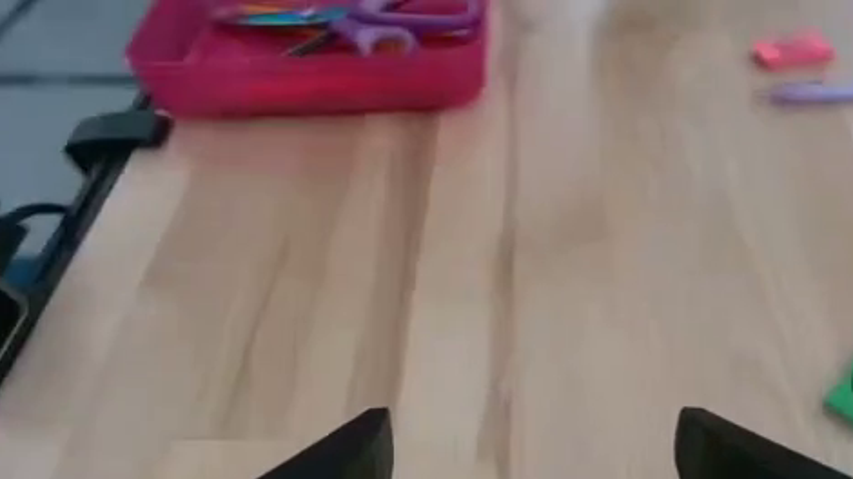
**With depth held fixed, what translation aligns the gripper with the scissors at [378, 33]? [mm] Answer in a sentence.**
Move the gripper 71 millimetres left and 100 millimetres up.

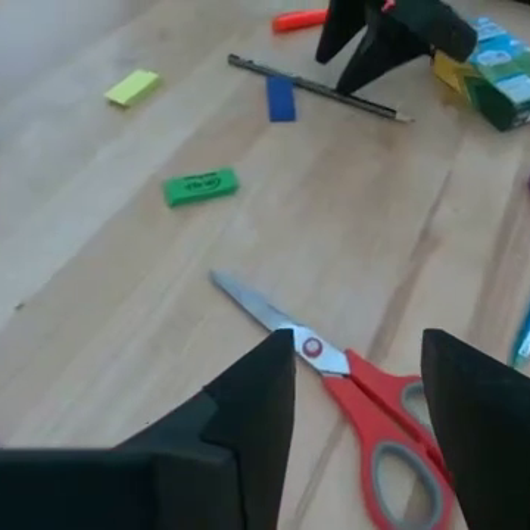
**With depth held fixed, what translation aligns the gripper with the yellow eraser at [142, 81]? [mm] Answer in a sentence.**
Move the gripper 154 millimetres left and 67 millimetres up.

